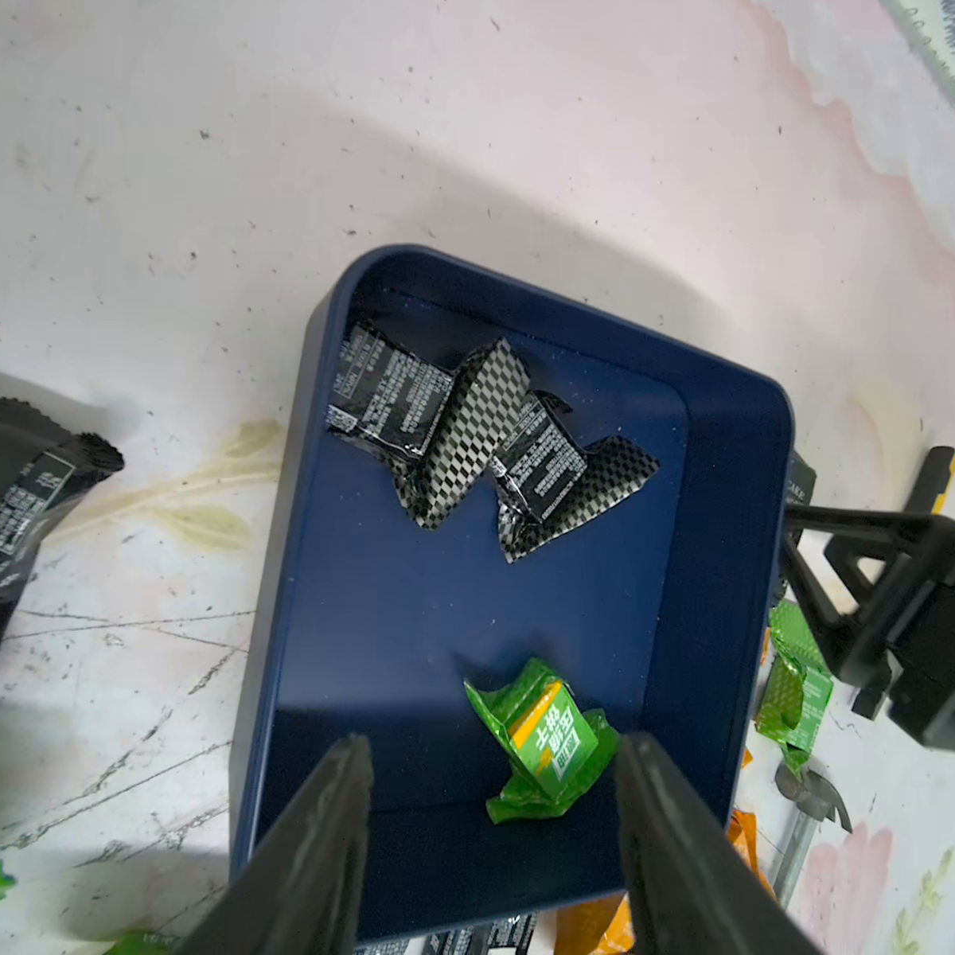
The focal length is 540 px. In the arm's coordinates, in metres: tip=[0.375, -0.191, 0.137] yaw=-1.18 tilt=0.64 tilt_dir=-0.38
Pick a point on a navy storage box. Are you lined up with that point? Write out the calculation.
Navy storage box: at (395, 608)
Going straight down, the gripper lands at: (350, 602)
Error right in the image ≈ 0.018 m
Error up in the image ≈ -0.004 m
Image right, in the arm's axes = (cos(yaw), sin(yaw)) = (cos(-1.18), sin(-1.18)) = (0.381, -0.925)
Image up, in the arm's axes = (-sin(yaw), cos(yaw)) = (0.925, 0.381)
Move = error right × image right + error up × image up = 0.018 × (0.381, -0.925) + (-0.004) × (0.925, 0.381) = (0.003, -0.018) m
Goal = tip + move = (0.375, -0.191) + (0.003, -0.018) = (0.378, -0.209) m
Distance to move = √(0.003² + (-0.018)²) = 0.018 m
Lined up (within 0.02 m)? 0.018 < 0.02, so yes
